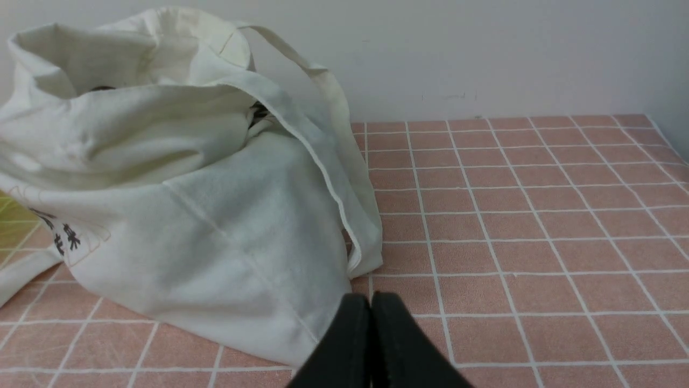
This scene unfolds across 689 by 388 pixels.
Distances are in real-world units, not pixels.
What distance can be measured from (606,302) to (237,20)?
42.1 centimetres

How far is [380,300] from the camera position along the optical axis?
0.358 feet

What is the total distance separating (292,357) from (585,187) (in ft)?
1.041

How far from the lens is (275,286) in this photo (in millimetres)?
276

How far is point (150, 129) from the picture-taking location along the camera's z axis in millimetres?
272

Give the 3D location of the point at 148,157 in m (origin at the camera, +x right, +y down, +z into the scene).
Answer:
(-0.114, -0.025, 0.271)

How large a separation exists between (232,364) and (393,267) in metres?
0.138

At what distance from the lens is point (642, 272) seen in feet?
1.173

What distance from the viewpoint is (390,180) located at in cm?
47.8

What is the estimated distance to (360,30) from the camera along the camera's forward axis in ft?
1.677

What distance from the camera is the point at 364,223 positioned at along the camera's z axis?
319 mm

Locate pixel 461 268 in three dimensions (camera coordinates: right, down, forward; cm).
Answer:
(8.0, 5.0, 37.0)

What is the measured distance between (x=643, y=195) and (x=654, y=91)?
187mm

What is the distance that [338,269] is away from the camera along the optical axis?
12.31 inches

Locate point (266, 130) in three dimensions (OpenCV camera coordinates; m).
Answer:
(-0.057, -0.046, 0.313)

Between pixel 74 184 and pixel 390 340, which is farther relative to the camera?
pixel 74 184

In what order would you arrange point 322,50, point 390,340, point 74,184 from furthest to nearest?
1. point 322,50
2. point 74,184
3. point 390,340

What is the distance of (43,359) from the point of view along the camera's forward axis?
1.012ft

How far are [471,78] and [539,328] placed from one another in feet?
1.035

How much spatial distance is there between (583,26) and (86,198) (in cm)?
48.8

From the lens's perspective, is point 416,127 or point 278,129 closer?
point 278,129

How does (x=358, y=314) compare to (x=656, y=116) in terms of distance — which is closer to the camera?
(x=358, y=314)

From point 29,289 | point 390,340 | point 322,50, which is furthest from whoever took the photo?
point 322,50
